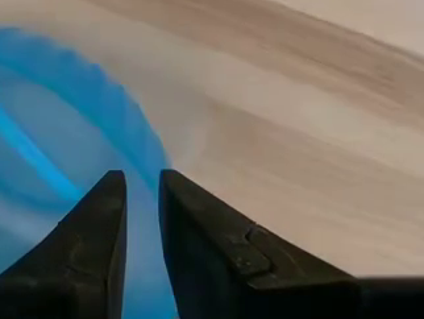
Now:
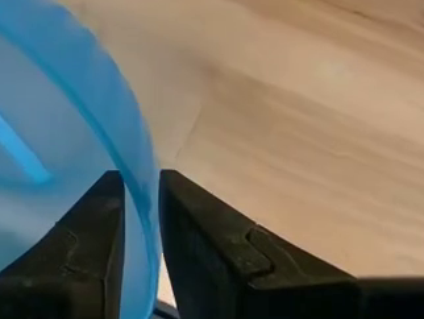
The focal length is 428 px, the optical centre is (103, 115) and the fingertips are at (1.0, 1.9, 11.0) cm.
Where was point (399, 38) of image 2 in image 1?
[365, 85]
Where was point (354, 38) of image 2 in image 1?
[330, 84]
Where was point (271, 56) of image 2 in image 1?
[265, 95]
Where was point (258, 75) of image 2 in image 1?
[255, 111]
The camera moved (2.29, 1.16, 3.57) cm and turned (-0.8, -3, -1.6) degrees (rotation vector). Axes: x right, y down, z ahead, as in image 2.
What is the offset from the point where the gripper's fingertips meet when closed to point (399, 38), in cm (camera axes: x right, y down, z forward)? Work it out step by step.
Match in image 1: (365, 85)
Lens distortion: small
Without the rotation = (365, 85) rotated by (0.8, 3, 1.6) degrees = (398, 86)
Disparity in y = 86 - 38 = 48 px
Pixels from centre = 86 - 115 = -29 px
Depth = (focal length * move down - pixels from centre * move ahead) / disparity = (428 * 1.16 - (-29) * 3.57) / 48 = (496.48 - (-103.53)) / 48 = 600.01 / 48 = 12.5 cm
Right of the camera ≈ 8.8 cm
Down from the camera ≈ -2.3 cm
From the fingertips = (right, down, depth) - fingertips = (8.8, -2.3, 12.5) - (1.0, 1.9, 11.0) = (7.8, -4.2, 1.5) cm
Between the fingers? no
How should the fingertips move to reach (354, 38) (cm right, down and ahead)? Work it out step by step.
Match in image 1: (330, 84)
Lens distortion: small
Without the rotation = (330, 84) rotated by (0.8, 3, 1.6) degrees = (361, 84)
Disparity in y = 84 - 38 = 46 px
Pixels from centre = 84 - 115 = -31 px
Depth = (focal length * move down - pixels from centre * move ahead) / disparity = (428 * 1.16 - (-31) * 3.57) / 46 = (496.48 - (-110.67)) / 46 = 607.15 / 46 = 13.2 cm
Right of the camera ≈ 7.9 cm
Down from the camera ≈ -2.4 cm
From the fingertips = (right, down, depth) - fingertips = (7.9, -2.4, 13.2) - (1.0, 1.9, 11.0) = (6.9, -4.3, 2.2) cm
Between the fingers? no
